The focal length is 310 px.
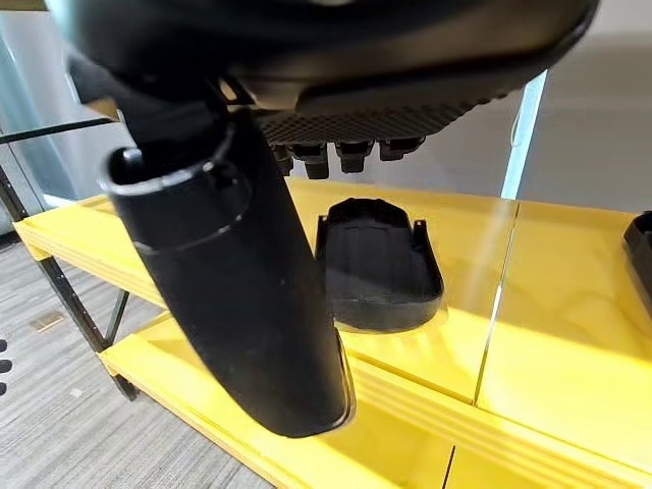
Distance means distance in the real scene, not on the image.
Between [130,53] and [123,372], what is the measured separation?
980 mm

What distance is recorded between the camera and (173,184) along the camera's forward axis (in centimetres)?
5.5

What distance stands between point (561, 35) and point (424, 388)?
198 millimetres

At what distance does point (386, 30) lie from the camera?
48 mm

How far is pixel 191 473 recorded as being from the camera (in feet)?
2.508

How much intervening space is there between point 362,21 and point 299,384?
73 mm

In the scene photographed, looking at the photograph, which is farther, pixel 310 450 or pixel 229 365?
pixel 310 450

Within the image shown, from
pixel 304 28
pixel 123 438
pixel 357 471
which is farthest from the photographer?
pixel 123 438

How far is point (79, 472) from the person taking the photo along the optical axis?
0.780 metres

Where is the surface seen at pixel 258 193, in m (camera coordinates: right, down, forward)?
(-0.013, -0.012, 0.061)

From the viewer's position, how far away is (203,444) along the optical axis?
826 millimetres

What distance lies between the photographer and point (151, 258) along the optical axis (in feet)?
0.201

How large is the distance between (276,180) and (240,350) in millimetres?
39

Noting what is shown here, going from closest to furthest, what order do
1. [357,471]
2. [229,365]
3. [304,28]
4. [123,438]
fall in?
[304,28] < [229,365] < [357,471] < [123,438]

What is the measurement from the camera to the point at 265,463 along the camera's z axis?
1.853ft

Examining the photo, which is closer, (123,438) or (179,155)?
(179,155)

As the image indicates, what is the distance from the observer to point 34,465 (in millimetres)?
798

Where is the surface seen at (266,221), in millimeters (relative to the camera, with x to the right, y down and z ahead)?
(-12, -7, 63)

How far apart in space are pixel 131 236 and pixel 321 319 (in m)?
0.045

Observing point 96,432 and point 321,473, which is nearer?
point 321,473

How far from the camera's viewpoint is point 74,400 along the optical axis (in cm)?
97.1

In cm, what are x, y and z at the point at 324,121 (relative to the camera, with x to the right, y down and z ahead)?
(0.0, -3.0, 6.9)

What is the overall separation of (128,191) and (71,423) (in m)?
1.220
